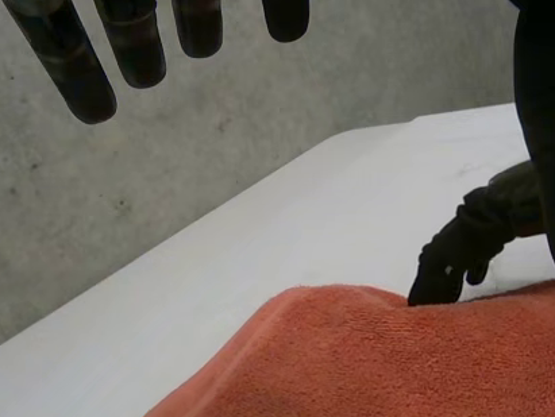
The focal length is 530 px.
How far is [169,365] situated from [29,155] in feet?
1.210

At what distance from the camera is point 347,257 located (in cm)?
48.6

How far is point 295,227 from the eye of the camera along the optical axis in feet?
1.995

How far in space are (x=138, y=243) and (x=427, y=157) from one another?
16.03 inches

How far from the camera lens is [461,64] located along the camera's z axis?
1289 millimetres

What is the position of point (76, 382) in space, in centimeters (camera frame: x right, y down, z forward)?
(-17.5, 15.2, 46.0)

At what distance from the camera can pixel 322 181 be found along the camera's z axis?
73.5 centimetres

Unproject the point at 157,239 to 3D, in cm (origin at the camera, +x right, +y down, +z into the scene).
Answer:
(-17.1, 4.6, 76.8)

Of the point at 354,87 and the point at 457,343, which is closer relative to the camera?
the point at 457,343

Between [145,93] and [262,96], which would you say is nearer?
[145,93]

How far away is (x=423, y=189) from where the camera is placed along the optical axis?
0.566 meters

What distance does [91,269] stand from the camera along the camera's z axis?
0.706 meters

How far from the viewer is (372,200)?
0.594 m

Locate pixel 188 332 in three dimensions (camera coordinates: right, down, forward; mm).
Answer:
(-78, 110, 465)

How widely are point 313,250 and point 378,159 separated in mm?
250

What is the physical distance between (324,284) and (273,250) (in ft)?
0.406

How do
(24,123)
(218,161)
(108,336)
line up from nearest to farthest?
(108,336) → (24,123) → (218,161)

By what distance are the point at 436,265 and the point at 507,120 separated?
0.458m

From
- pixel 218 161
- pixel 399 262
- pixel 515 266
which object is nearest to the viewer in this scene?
pixel 515 266

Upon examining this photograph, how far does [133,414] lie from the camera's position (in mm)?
379

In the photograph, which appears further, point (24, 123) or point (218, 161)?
point (218, 161)

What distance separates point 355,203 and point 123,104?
13.82 inches

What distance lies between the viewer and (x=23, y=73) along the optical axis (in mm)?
656
